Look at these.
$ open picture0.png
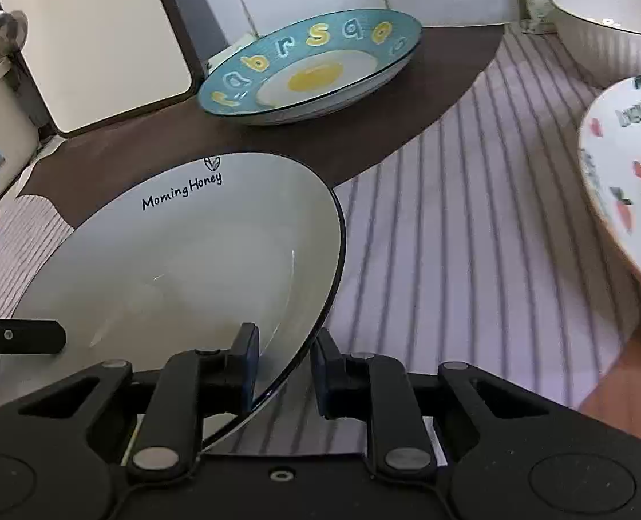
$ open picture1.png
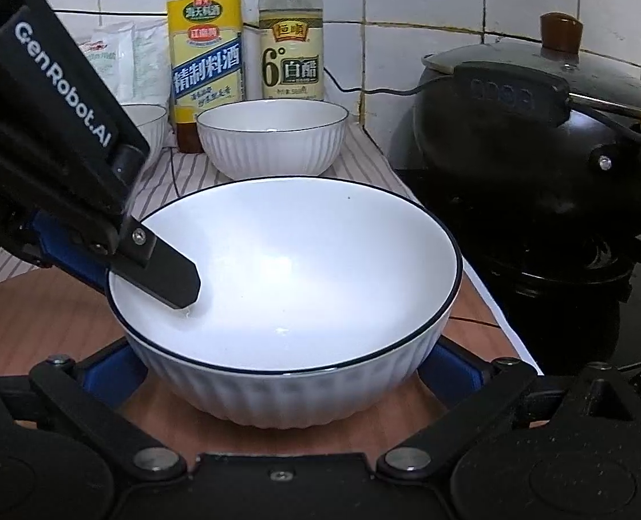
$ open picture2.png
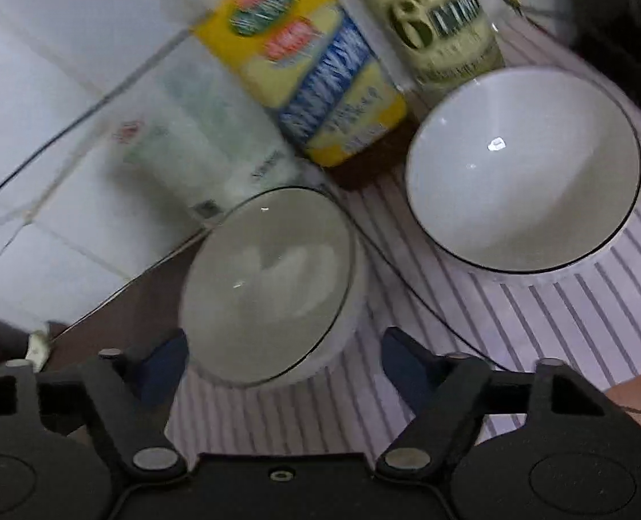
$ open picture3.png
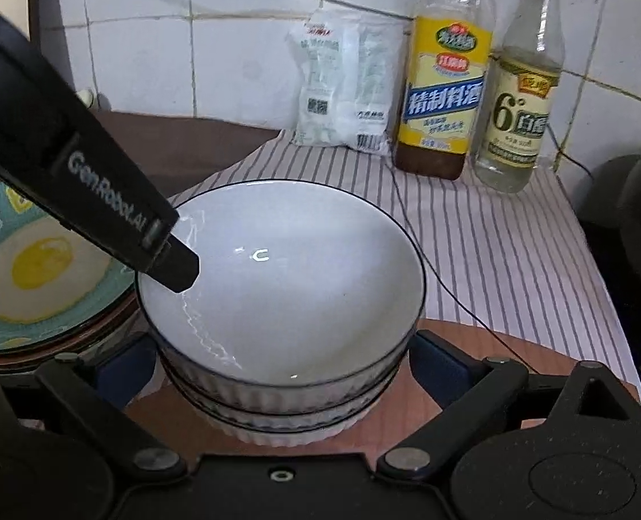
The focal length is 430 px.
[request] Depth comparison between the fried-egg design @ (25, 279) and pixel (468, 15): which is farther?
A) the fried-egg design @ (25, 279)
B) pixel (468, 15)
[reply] B
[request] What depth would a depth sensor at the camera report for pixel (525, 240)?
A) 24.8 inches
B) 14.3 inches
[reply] B
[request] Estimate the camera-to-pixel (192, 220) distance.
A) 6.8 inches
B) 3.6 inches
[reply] A
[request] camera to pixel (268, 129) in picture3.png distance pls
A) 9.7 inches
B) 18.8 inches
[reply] B
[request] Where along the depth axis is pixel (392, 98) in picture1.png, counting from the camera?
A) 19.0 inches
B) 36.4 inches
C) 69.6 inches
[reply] A
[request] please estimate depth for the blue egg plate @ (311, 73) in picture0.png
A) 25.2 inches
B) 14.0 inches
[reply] B
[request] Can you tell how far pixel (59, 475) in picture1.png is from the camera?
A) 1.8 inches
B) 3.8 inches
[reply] A
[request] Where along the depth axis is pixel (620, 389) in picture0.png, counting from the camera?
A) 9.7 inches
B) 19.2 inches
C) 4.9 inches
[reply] C
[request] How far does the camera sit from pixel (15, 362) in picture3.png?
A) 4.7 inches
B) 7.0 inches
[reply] B
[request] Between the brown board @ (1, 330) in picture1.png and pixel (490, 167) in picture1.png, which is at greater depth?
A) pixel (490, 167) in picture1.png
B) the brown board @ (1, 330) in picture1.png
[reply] A
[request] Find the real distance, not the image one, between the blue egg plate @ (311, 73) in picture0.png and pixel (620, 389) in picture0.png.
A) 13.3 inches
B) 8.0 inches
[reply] A
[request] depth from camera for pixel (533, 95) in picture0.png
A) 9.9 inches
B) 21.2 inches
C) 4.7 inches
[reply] A
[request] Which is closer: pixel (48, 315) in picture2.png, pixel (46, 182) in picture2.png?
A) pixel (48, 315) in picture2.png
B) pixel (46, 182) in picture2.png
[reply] B
